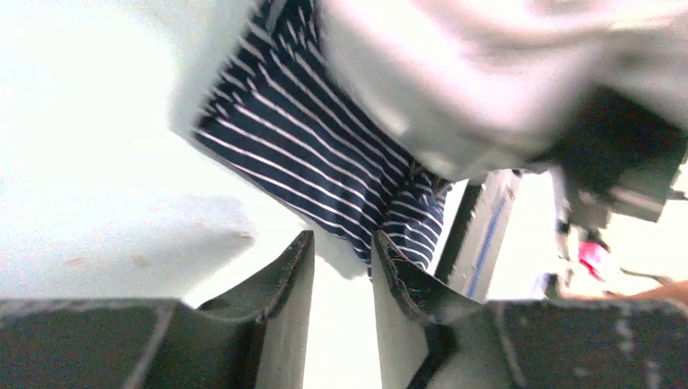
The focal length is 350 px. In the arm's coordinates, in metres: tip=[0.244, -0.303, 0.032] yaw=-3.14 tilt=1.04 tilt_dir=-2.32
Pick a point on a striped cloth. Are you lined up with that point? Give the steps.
Striped cloth: pixel (282, 125)
Going straight down, the gripper lands at: (301, 228)
Offset right in the image ≈ -0.012 m
Offset up in the image ≈ 0.049 m
Image right, in the arm's axes = (cos(yaw), sin(yaw)) = (cos(-3.14), sin(-3.14)) = (-1.000, -0.002)
Image up, in the arm's axes = (-sin(yaw), cos(yaw)) = (0.002, -1.000)
Move = offset right × image right + offset up × image up = -0.012 × (-1.000, -0.002) + 0.049 × (0.002, -1.000) = (0.012, -0.049) m
Goal = tip + move = (0.244, -0.303) + (0.012, -0.049) = (0.256, -0.352) m
Distance to move = √(0.012² + (-0.049)²) = 0.050 m
Lined up (within 0.02 m)? 0.050 ≥ 0.02, so no
